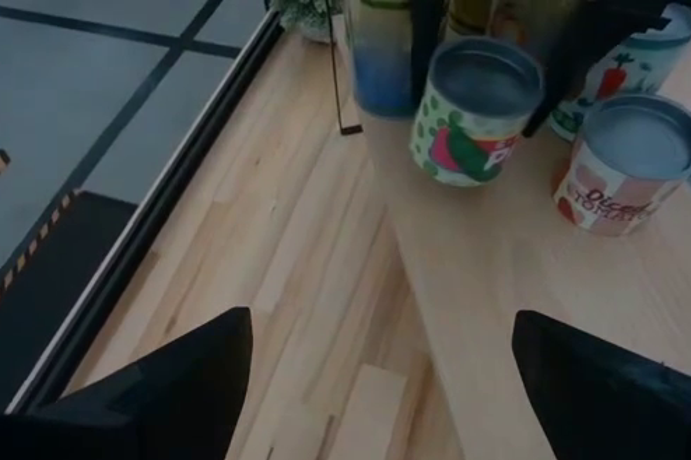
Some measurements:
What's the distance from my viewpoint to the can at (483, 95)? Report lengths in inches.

9.6 in.

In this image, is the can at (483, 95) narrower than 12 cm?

Yes.

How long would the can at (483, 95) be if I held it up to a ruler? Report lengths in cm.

8.3 cm.

